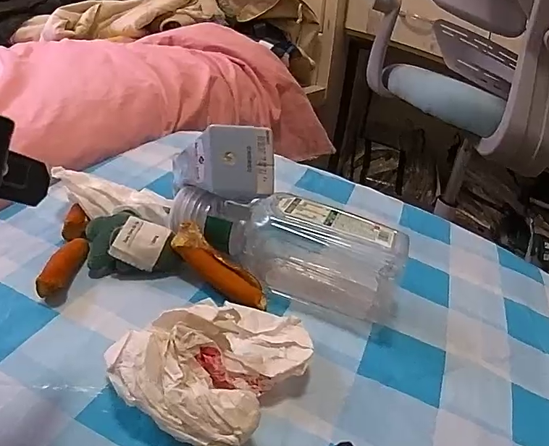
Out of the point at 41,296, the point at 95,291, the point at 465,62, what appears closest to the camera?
the point at 41,296

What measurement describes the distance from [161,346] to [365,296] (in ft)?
0.47

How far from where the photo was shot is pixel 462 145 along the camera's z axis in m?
0.90

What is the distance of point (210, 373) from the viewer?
19.3 centimetres

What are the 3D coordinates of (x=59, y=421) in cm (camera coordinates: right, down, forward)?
(-9.7, 8.9, 17.1)

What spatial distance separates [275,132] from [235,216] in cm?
54.7

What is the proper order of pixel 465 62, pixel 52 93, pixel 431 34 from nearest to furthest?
pixel 52 93 < pixel 465 62 < pixel 431 34

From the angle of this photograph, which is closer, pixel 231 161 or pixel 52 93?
pixel 231 161

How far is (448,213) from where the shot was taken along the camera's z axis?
0.97m

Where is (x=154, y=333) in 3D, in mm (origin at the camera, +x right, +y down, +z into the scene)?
(-56, 51, 199)

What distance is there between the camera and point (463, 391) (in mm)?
251

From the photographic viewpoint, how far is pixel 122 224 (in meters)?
0.29

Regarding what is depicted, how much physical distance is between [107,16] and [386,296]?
2.944 ft

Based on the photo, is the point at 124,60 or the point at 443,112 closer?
the point at 124,60

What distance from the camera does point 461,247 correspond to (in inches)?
16.67

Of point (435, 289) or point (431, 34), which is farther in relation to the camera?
point (431, 34)

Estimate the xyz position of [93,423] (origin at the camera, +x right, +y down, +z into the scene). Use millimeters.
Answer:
(-81, 90, 176)

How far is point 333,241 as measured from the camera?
27.2 centimetres

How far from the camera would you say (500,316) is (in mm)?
337

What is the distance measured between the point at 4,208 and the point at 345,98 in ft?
4.14

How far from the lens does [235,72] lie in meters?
0.74

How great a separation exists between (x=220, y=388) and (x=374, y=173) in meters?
1.44

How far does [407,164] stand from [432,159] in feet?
0.38
